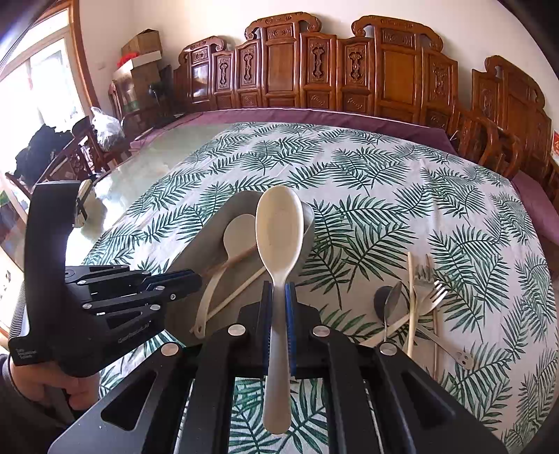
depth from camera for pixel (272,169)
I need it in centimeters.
The distance from the camera to pixel (272,169) is 42.5cm.

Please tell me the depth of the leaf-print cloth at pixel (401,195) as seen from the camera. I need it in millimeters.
Along the camera's viewing axis, the leaf-print cloth at pixel (401,195) is 332mm out.

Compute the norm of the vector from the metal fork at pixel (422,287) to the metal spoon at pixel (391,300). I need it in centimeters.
From the metal fork at pixel (422,287) to the metal spoon at pixel (391,300) it is 4.3cm.

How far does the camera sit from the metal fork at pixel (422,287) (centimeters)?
In this image, the depth of the metal fork at pixel (422,287) is roughly 19.9cm.

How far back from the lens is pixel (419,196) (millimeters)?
From the lens, pixel (419,196) is about 326mm away.

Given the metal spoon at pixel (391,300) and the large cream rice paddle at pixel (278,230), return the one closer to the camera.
Of the large cream rice paddle at pixel (278,230) and the metal spoon at pixel (391,300), the one nearer the lens is the large cream rice paddle.

